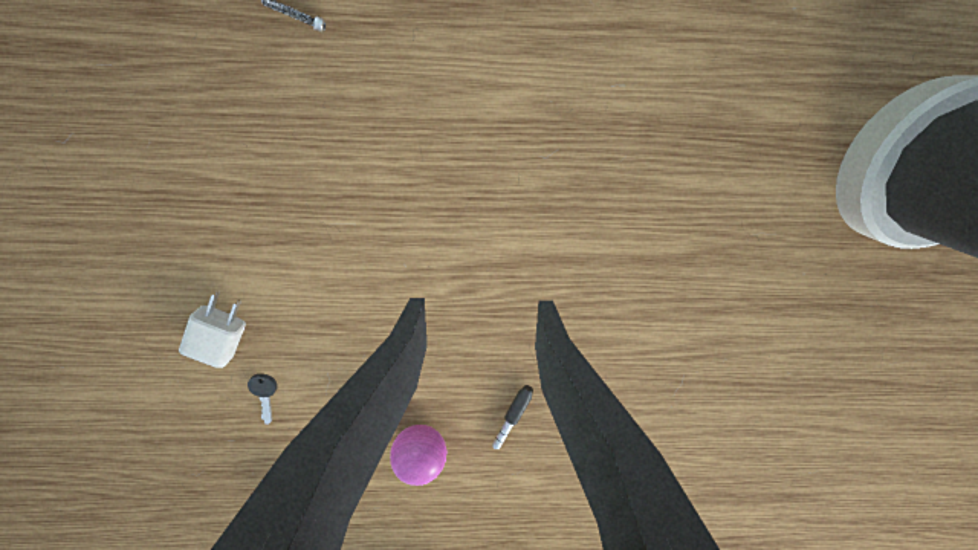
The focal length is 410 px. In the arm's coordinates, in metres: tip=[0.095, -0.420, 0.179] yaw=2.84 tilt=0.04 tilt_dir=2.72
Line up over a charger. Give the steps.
Charger: at (213, 333)
Where the gripper would land: (478, 230)
Gap right in the image ≈ -0.159 m
Gap up in the image ≈ -0.060 m
Image right, in the arm's axes = (cos(yaw), sin(yaw)) = (cos(2.84), sin(2.84)) = (-0.955, 0.297)
Image up, in the arm's axes = (-sin(yaw), cos(yaw)) = (-0.297, -0.955)
Move = gap right * image right + gap up * image up = -0.159 * (-0.955, 0.297) + (-0.060) * (-0.297, -0.955) = (0.170, 0.010) m
New position = tip + move = (0.095, -0.420) + (0.170, 0.010) = (0.265, -0.410) m
Distance to move = sqrt(0.170^2 + 0.010^2) = 0.170 m
Lined up already (within 0.02 m)? 0.170 >= 0.02, so no
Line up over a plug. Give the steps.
Plug: at (514, 414)
Where the gripper would land: (478, 230)
Gap right in the image ≈ 0.026 m
Gap up in the image ≈ -0.135 m
Image right, in the arm's axes = (cos(yaw), sin(yaw)) = (cos(2.84), sin(2.84)) = (-0.955, 0.297)
Image up, in the arm's axes = (-sin(yaw), cos(yaw)) = (-0.297, -0.955)
Move = gap right * image right + gap up * image up = 0.026 * (-0.955, 0.297) + (-0.135) * (-0.297, -0.955) = (0.015, 0.137) m
New position = tip + move = (0.095, -0.420) + (0.015, 0.137) = (0.110, -0.283) m
Distance to move = sqrt(0.015^2 + 0.137^2) = 0.138 m
Lined up already (within 0.02 m)? 0.138 >= 0.02, so no
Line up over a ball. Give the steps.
Ball: at (417, 454)
Where the gripper would land: (478, 230)
Gap right in the image ≈ -0.040 m
Gap up in the image ≈ -0.147 m
Image right, in the arm's axes = (cos(yaw), sin(yaw)) = (cos(2.84), sin(2.84)) = (-0.955, 0.297)
Image up, in the arm's axes = (-sin(yaw), cos(yaw)) = (-0.297, -0.955)
Move = gap right * image right + gap up * image up = -0.040 * (-0.955, 0.297) + (-0.147) * (-0.297, -0.955) = (0.082, 0.129) m
New position = tip + move = (0.095, -0.420) + (0.082, 0.129) = (0.177, -0.291) m
Distance to move = sqrt(0.082^2 + 0.129^2) = 0.153 m
Lined up already (within 0.02 m)? 0.153 >= 0.02, so no
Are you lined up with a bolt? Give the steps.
Bolt: at (298, 16)
Where the gripper would land: (478, 230)
Gap right in the image ≈ -0.083 m
Gap up in the image ≈ 0.105 m
Image right, in the arm's axes = (cos(yaw), sin(yaw)) = (cos(2.84), sin(2.84)) = (-0.955, 0.297)
Image up, in the arm's axes = (-sin(yaw), cos(yaw)) = (-0.297, -0.955)
Move = gap right * image right + gap up * image up = -0.083 * (-0.955, 0.297) + 0.105 * (-0.297, -0.955) = (0.048, -0.125) m
New position = tip + move = (0.095, -0.420) + (0.048, -0.125) = (0.143, -0.545) m
Distance to move = sqrt(0.048^2 + (-0.125)^2) = 0.134 m
Lined up (within 0.02 m)? 0.134 >= 0.02, so no
